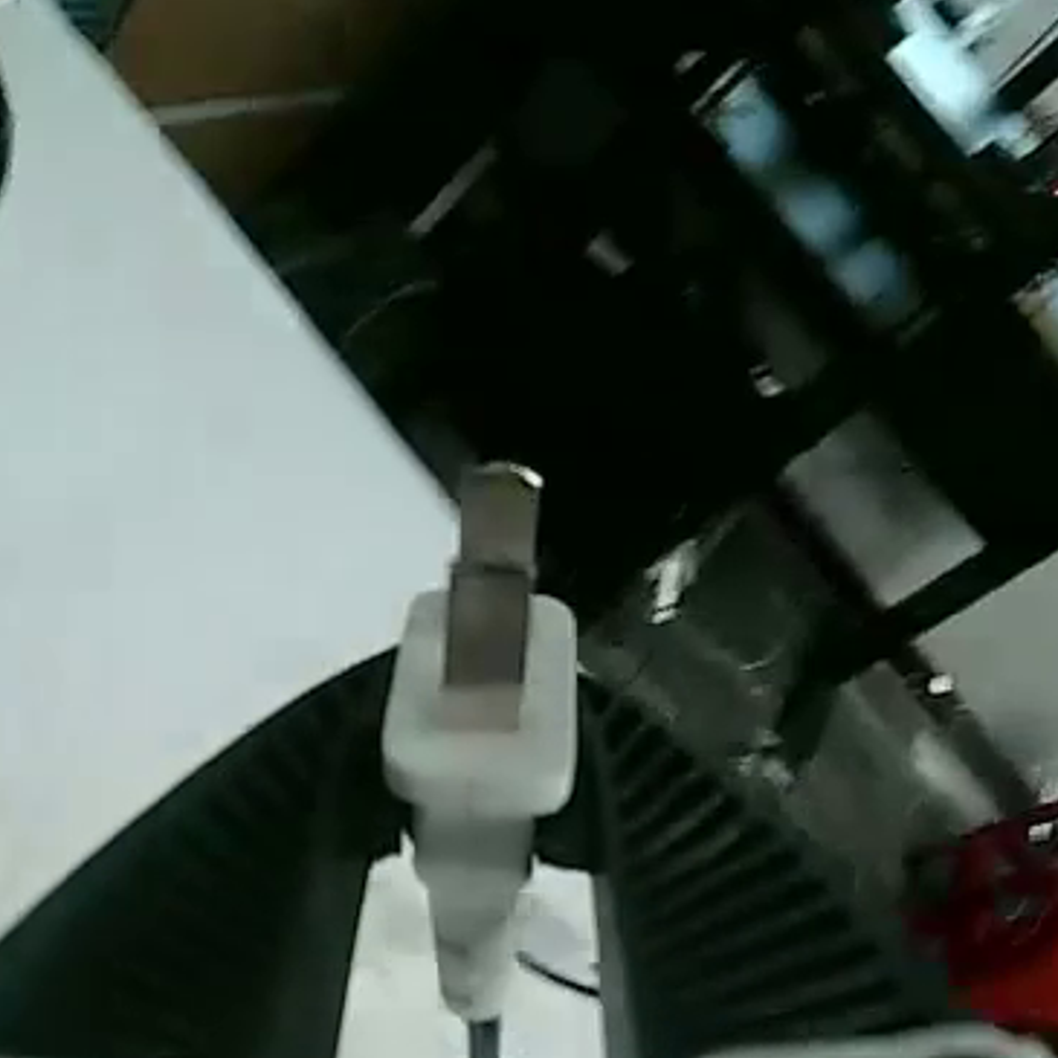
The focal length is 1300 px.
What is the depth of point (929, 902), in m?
1.646
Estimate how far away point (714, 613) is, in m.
1.733
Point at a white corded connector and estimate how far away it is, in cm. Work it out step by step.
Pixel: (482, 694)
Edge pixels: (384, 744), (575, 744)
Size in the image = 575 − 384 = 191 px
True size ≈ 1.6 cm
Depth = focal length × true size / size in the image = 1300 × 1.6 / 191 = 10.9 cm
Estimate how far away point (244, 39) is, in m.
1.304
